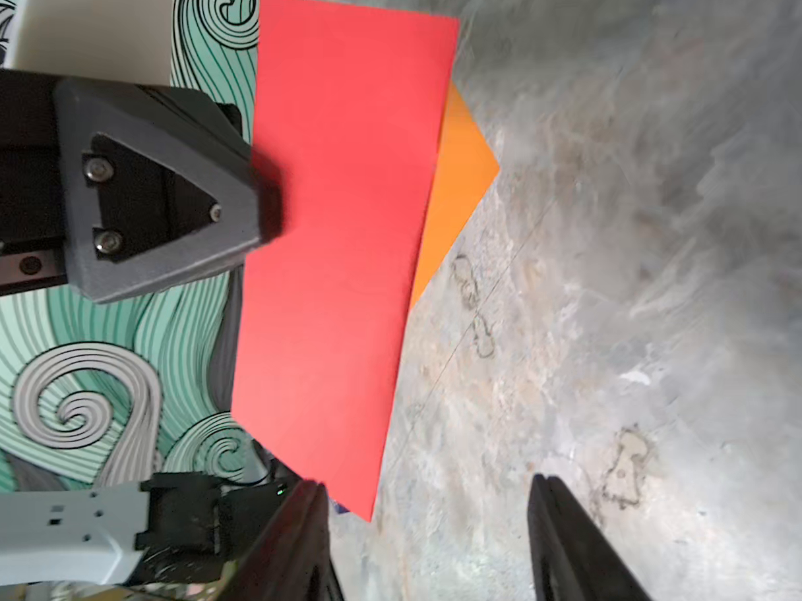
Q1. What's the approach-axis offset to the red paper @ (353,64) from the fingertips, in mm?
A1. The red paper @ (353,64) is 45 mm ahead.

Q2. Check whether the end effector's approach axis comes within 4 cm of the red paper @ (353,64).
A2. No

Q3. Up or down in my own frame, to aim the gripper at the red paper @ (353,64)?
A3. Move the gripper up.

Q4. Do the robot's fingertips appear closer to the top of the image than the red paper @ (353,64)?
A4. No.

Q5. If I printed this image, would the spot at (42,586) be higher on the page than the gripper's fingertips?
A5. No.

